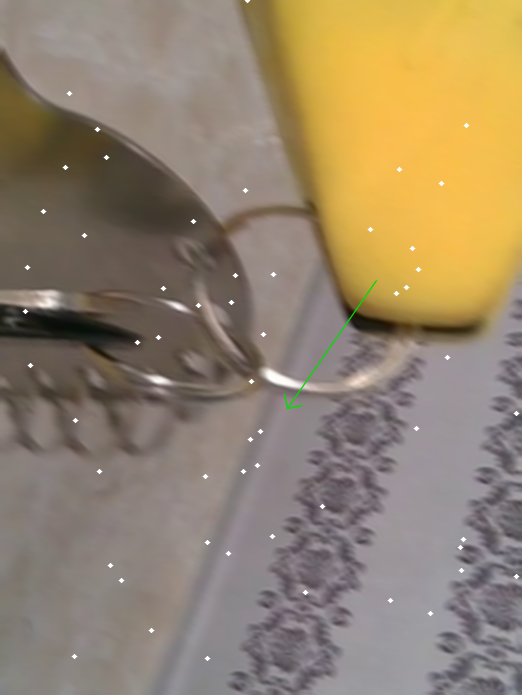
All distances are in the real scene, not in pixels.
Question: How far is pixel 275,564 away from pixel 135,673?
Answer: A straight line from pixel 275,564 to pixel 135,673 would be 13.3 cm long.

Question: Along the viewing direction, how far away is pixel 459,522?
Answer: Pixel 459,522 is at a depth of 58.0 cm.

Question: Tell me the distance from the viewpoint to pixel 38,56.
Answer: From the viewpoint of this photo, pixel 38,56 is 46.8 cm away.

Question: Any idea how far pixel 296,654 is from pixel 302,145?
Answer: Straight-line distance, pixel 296,654 to pixel 302,145: 54.0 cm.

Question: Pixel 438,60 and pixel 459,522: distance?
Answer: A straight line from pixel 438,60 to pixel 459,522 would be 54.1 cm long.

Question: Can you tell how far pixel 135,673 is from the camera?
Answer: The estimated depth of pixel 135,673 from the camera is 54.2 cm.

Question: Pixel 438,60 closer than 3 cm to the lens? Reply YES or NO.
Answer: NO

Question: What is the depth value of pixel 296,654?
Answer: Pixel 296,654 appears at a camera distance of 56.8 cm.

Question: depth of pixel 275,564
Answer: The range from the camera to pixel 275,564 is 61.9 cm.

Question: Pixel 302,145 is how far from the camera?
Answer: The range from the camera to pixel 302,145 is 7.9 cm.

